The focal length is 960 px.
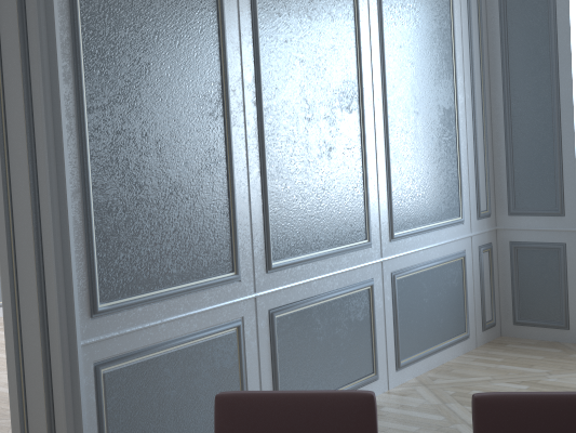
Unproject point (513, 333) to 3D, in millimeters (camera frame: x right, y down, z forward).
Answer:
(1354, 703, 5944)

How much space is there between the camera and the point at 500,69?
5.80 metres

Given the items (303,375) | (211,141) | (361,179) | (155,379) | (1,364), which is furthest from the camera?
(1,364)

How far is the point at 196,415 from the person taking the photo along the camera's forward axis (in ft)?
12.3

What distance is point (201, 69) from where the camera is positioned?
374 cm

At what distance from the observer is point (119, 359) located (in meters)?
3.40

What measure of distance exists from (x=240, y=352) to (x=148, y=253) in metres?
0.69

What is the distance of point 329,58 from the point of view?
4463 millimetres

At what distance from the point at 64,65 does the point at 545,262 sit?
353 cm

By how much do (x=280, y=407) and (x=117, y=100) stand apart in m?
1.31

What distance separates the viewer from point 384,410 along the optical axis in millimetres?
4589

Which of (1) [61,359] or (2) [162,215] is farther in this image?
(2) [162,215]

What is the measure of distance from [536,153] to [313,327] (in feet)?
6.83

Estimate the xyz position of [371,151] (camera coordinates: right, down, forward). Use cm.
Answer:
(41, -32, 477)

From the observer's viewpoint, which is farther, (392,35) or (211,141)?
(392,35)

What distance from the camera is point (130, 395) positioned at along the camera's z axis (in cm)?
346

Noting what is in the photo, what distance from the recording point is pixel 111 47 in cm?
335

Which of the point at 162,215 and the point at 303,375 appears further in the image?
the point at 303,375

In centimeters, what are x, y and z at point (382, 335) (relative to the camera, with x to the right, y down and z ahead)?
(46, 59, 487)

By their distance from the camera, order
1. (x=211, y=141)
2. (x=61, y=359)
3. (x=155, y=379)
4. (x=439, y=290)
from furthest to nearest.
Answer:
(x=439, y=290) → (x=211, y=141) → (x=155, y=379) → (x=61, y=359)

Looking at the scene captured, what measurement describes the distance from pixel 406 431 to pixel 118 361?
149 centimetres

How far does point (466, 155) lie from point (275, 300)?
1947 millimetres

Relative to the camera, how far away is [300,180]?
4.29m
